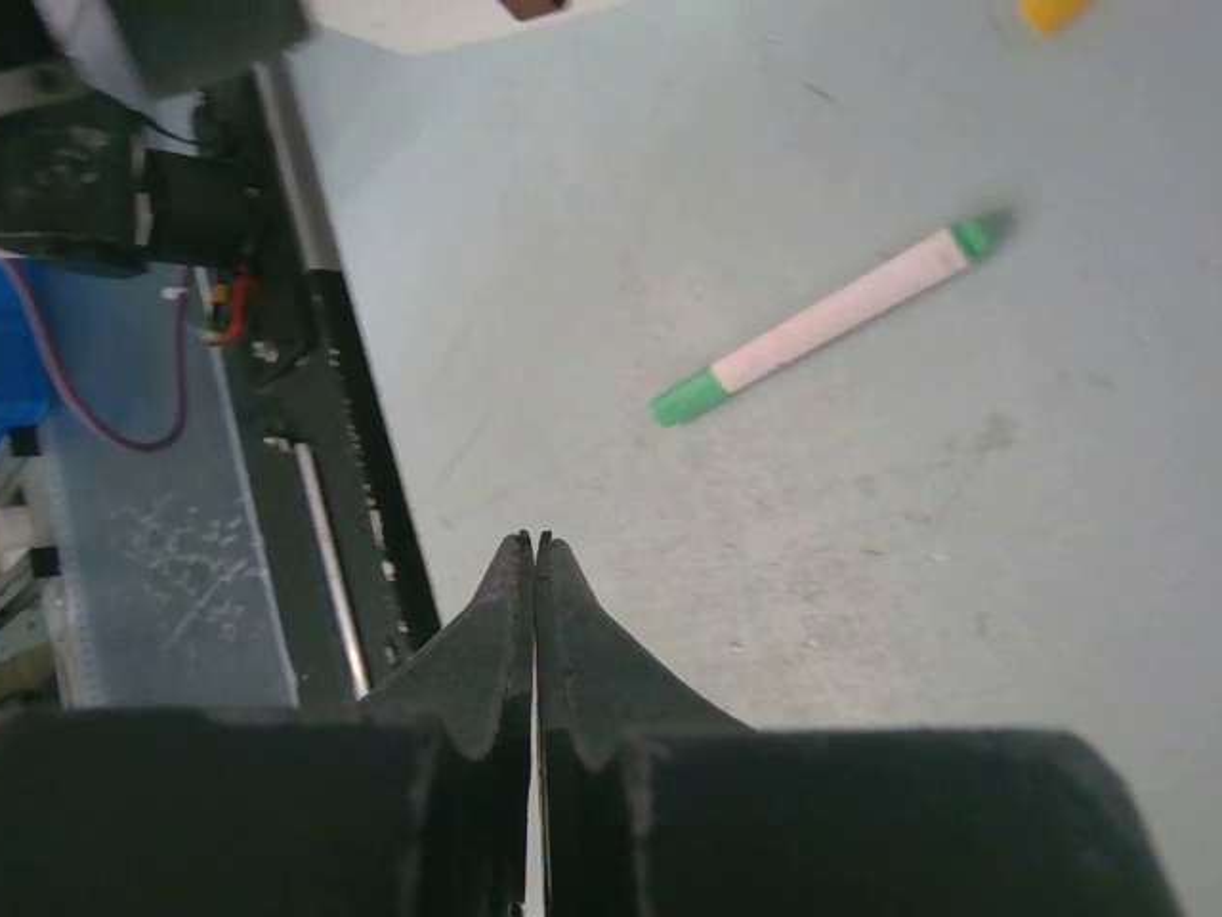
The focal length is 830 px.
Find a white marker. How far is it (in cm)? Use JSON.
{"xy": [957, 247], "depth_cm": 23.5}
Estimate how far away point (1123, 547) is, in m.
0.218
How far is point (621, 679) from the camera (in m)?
0.084
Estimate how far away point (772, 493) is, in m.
0.286
